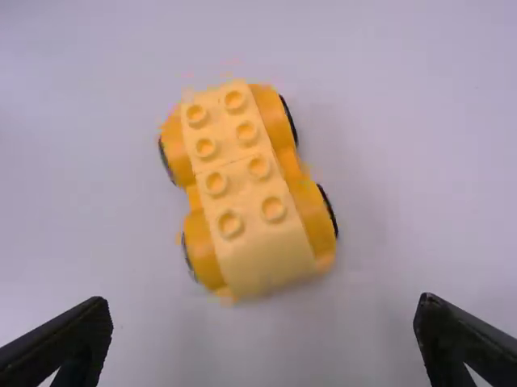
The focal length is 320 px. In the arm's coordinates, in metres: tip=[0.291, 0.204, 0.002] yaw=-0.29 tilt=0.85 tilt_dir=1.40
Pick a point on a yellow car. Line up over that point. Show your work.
Yellow car: at (261, 226)
Spot straight below the gripper: (275, 317)
Error right in the picture ≈ 0.000 m
Error up in the picture ≈ 0.028 m
Picture right, in the arm's axes = (cos(yaw), sin(yaw)) = (cos(-0.29), sin(-0.29)) = (0.958, -0.286)
Picture up, in the arm's axes = (-sin(yaw), cos(yaw)) = (0.286, 0.958)
Move = error right × picture right + error up × picture up = 0.000 × (0.958, -0.286) + 0.028 × (0.286, 0.958) = (0.008, 0.027) m
New position = tip + move = (0.291, 0.204) + (0.008, 0.027) = (0.299, 0.231) m
Length of the move = √(0.008² + 0.027²) = 0.028 m
Already lined up (within 0.02 m)? 0.028 ≥ 0.02, so no
